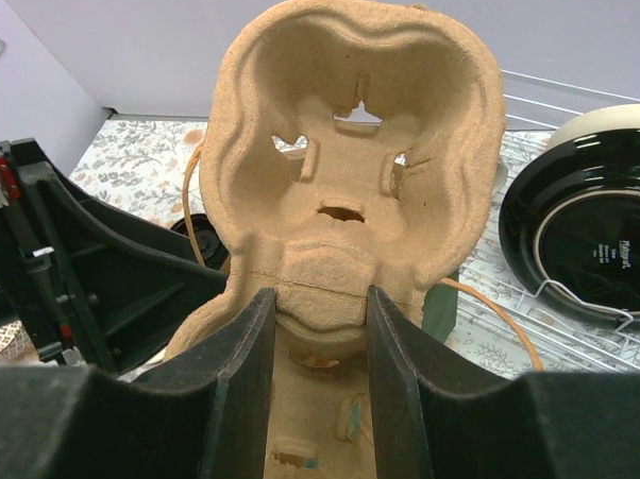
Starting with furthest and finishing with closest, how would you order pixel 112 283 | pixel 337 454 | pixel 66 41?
pixel 66 41 > pixel 112 283 > pixel 337 454

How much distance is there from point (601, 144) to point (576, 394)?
1.384 ft

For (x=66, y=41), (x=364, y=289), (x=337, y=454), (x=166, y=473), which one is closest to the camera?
(x=166, y=473)

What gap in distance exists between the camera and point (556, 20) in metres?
0.50

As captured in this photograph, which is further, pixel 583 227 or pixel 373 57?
pixel 583 227

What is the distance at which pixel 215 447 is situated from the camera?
0.06 m

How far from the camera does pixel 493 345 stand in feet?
1.57

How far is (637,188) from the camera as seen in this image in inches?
13.66

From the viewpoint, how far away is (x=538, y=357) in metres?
0.46

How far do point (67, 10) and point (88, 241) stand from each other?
72.7cm

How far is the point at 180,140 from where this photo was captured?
31.43 inches

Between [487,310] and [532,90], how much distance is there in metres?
0.32

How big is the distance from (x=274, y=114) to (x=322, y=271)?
6.7 cm

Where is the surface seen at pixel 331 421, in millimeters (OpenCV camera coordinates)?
(5, 75, 171)

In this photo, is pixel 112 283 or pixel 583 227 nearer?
pixel 112 283

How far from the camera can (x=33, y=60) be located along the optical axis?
2.542 feet

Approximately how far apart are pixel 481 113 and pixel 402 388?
4.21 inches

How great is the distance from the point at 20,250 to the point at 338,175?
142 mm

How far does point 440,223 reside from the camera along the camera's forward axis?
0.15 meters

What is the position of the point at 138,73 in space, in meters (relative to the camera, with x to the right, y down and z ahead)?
(-0.342, -0.313, 0.792)

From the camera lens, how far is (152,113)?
2.897 feet

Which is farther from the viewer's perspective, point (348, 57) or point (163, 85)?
point (163, 85)

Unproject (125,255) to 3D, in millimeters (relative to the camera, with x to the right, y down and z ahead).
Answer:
(-91, 7, 196)
